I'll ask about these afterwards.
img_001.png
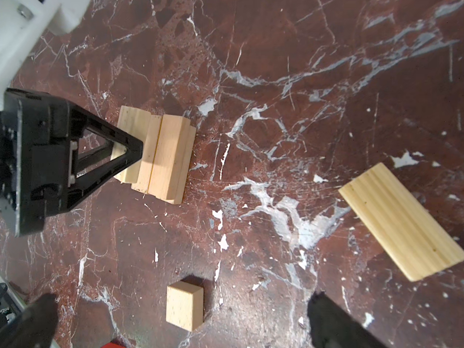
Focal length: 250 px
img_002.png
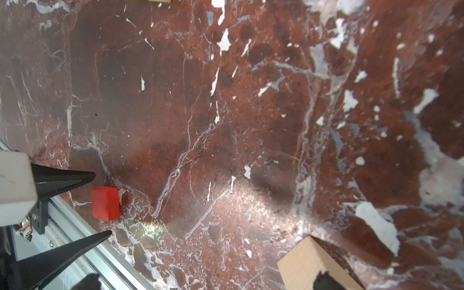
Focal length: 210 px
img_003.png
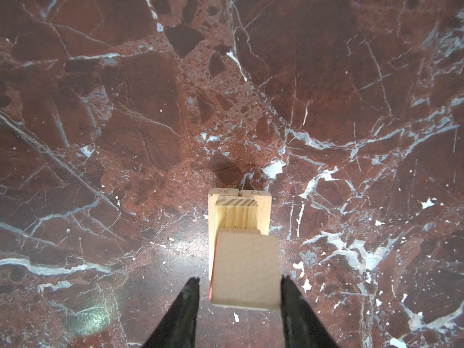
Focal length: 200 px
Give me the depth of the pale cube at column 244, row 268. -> It's roughly 0.098 m from the lens.
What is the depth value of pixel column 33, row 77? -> Roughly 0.175 m.
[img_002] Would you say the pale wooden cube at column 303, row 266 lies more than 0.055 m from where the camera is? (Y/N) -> Y
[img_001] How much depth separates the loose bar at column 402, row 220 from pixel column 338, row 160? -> Pixel column 338, row 160 is 0.029 m farther back.
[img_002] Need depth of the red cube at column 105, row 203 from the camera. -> I'd say 0.205 m.
